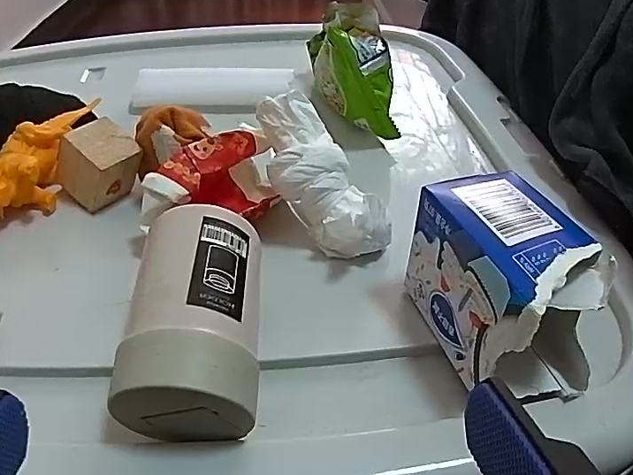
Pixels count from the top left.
The wooden cube at 101,159 is approximately 5.0 cm in width.
The actual distance between the yellow toy dinosaur at 20,166 and the wooden cube at 101,159 is close to 4.8 cm.
Between the torn blue carton at 498,273 and the yellow toy dinosaur at 20,166, the nearer to the camera turns out to be the torn blue carton.
The distance from the torn blue carton at 498,273 to the grey plastic lid at 183,384 is 10.9 cm.
The real-world width of the beige canister at 194,318 is close to 4.5 cm.
Taking depth into account, the white foam block at 215,88 and the beige canister at 194,318 are 25.1 cm apart.
Comparing the grey plastic lid at 183,384 and the white crumpled bag at 324,185, the more distant object is the white crumpled bag.
